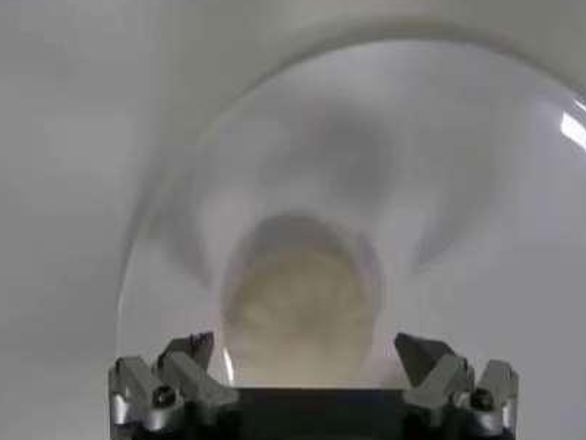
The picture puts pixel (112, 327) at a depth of 25.7 cm.
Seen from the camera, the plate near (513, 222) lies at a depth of 28.3 cm.
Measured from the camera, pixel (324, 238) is 26.9 cm away.
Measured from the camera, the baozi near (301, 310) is 26.7 cm away.
